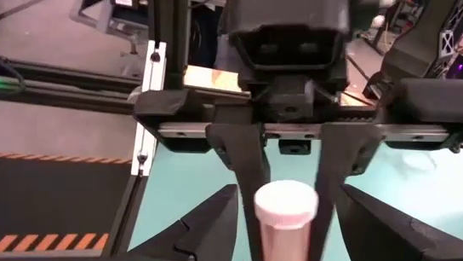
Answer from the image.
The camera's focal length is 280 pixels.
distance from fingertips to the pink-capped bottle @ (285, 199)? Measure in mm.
4 millimeters
